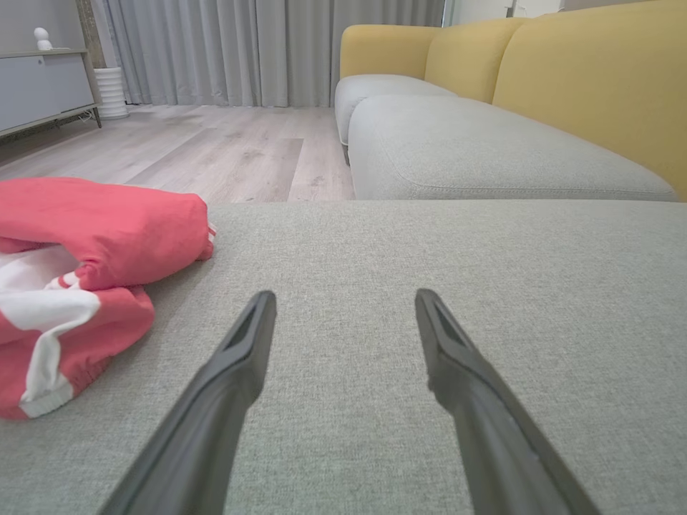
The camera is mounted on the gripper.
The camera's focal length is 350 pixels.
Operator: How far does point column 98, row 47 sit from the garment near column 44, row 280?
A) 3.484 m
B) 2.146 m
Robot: A) 3.484 m
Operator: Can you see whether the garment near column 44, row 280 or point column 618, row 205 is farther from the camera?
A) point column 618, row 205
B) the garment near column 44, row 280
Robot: A) point column 618, row 205
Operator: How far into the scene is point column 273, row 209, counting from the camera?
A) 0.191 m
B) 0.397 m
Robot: B) 0.397 m
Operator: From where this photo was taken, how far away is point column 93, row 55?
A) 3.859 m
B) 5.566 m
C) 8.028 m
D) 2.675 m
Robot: D) 2.675 m
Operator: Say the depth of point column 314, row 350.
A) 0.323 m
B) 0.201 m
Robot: B) 0.201 m
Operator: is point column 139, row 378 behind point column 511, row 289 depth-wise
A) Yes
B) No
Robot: B) No
